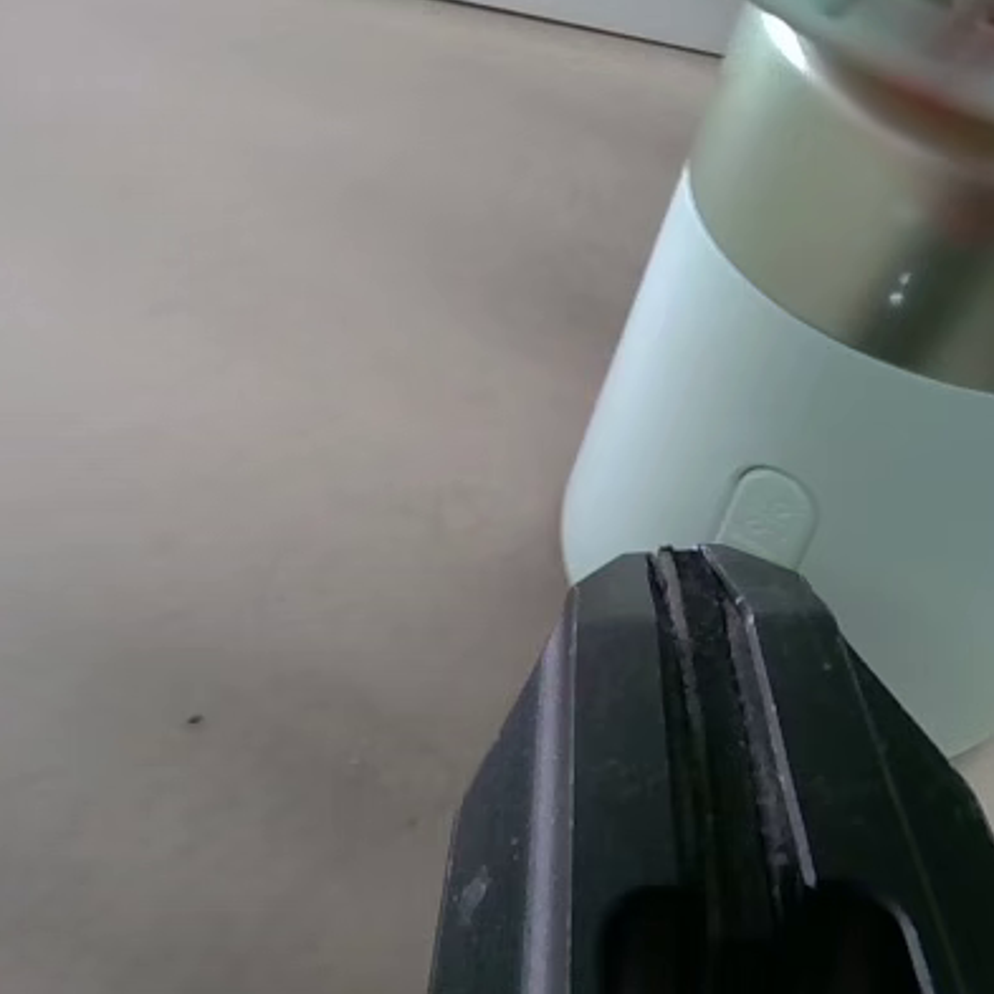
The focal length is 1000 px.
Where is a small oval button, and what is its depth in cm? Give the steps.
Pixel: (770, 512)
Edges: (728, 499), (814, 530)
Span in the image = √((814 - 728)² + (530 - 499)²) = 91 px
Actual span ≈ 1.0 cm
Depth = focal length · actual span / span in the image = 1000 · 1.0 / 91 = 11.0 cm
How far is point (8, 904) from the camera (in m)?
0.100
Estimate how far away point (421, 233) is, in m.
0.206
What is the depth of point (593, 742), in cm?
6.2
